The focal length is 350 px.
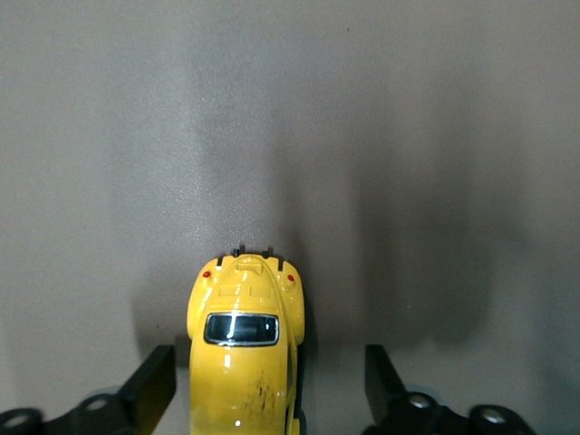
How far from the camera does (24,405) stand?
15.9 centimetres

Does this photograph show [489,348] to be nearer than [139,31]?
No

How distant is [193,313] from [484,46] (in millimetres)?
153

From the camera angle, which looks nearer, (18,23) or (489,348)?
(18,23)

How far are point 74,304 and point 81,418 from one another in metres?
0.065

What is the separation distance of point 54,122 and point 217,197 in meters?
0.072

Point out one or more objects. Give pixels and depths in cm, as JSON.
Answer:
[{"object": "car", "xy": [243, 352], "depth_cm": 11.6}]

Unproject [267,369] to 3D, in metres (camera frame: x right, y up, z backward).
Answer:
(-0.008, -0.050, -0.117)

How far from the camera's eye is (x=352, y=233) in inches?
5.83

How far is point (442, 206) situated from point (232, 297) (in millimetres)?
93

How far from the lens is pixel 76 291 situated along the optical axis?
151mm

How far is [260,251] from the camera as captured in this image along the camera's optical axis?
0.489 feet

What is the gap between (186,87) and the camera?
13.9cm

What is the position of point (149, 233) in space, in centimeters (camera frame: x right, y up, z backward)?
(-6.0, -0.5, -14.7)

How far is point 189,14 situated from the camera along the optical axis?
0.441ft

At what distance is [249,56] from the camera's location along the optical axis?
137mm

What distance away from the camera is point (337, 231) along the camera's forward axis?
5.82 inches
